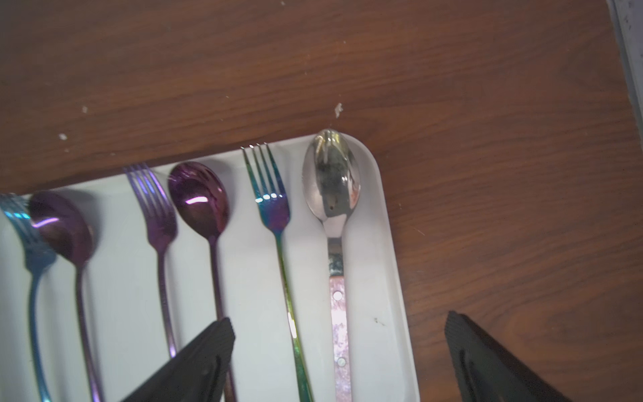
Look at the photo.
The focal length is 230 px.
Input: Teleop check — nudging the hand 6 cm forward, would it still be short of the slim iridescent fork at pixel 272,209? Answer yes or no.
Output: Yes
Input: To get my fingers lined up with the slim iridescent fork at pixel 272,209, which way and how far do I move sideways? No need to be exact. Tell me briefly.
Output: 4 cm to the left.
